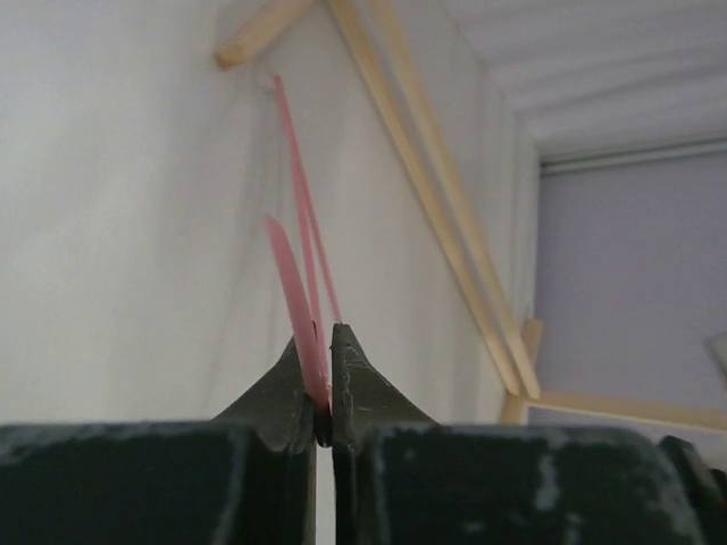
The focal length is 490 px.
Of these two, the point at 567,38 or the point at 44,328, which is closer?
the point at 44,328

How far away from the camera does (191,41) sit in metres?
0.271

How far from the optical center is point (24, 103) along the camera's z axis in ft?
0.651

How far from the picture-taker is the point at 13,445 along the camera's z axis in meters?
0.032

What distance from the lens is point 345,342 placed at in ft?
0.399

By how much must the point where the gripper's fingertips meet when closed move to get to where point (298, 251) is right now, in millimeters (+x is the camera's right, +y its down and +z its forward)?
(-35, -33, 195)

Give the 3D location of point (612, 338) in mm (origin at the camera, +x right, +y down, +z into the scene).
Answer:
(395, 106, 802)

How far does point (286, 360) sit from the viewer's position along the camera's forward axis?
0.358 ft

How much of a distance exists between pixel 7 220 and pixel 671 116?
0.837m

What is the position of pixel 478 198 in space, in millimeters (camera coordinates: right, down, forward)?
(145, -94, 632)

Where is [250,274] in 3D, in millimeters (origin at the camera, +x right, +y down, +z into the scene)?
(-72, 1, 307)

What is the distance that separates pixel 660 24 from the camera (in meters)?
0.560

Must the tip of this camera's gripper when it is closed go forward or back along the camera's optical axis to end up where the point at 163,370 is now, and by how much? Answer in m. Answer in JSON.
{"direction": "forward", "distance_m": 0.104}

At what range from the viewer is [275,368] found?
0.103m

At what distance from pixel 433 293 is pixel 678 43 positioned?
418mm

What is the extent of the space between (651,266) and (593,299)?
97 mm

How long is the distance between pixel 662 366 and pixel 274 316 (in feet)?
2.232

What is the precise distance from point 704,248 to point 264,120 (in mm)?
730

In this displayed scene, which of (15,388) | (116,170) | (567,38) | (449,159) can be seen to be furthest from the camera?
(567,38)

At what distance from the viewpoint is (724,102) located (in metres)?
0.700

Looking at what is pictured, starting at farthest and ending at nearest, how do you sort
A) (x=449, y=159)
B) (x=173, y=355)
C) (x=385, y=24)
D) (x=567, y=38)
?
(x=567, y=38), (x=449, y=159), (x=385, y=24), (x=173, y=355)

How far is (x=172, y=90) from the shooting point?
0.260 metres

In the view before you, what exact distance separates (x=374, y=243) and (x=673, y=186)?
2.020 feet

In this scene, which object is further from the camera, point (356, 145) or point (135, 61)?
point (356, 145)

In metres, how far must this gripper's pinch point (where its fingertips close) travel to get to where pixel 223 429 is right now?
0.116

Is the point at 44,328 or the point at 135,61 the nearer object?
the point at 44,328

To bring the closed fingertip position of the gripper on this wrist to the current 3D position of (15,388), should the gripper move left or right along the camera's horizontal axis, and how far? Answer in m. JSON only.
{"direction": "left", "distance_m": 0.135}
